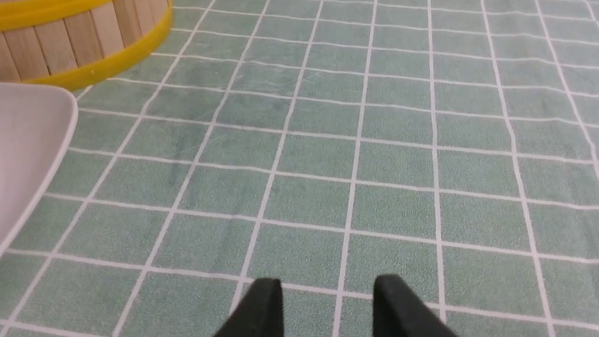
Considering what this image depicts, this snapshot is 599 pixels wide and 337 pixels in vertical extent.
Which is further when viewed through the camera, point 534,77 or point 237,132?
point 534,77

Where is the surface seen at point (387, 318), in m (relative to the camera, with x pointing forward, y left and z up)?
(0.101, -0.017, -0.028)

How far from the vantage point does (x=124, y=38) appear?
1.220ft

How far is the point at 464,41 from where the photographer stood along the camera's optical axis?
1.357ft

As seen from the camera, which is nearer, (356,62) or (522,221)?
(522,221)

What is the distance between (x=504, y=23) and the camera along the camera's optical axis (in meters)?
0.433

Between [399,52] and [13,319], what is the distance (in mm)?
304

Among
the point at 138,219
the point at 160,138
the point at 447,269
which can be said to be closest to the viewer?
the point at 447,269

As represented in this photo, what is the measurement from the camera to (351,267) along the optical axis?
253 mm

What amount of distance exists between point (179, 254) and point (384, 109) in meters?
0.165

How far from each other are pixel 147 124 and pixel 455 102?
0.662ft

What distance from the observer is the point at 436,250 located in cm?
25.9

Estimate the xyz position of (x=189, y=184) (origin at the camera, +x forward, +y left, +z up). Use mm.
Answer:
(304, 62, -9)

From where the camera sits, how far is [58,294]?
9.83 inches

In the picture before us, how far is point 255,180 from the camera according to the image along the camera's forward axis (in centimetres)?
30.4

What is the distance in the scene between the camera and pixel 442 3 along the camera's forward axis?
18.39 inches

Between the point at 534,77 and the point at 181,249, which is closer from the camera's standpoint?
the point at 181,249

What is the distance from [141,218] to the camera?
285 mm

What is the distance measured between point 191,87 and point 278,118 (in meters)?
0.075

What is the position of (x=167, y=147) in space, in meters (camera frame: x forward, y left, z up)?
(0.330, 0.080, 0.013)

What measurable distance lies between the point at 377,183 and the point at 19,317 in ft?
0.612

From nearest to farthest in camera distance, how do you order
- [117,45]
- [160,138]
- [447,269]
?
[447,269]
[160,138]
[117,45]
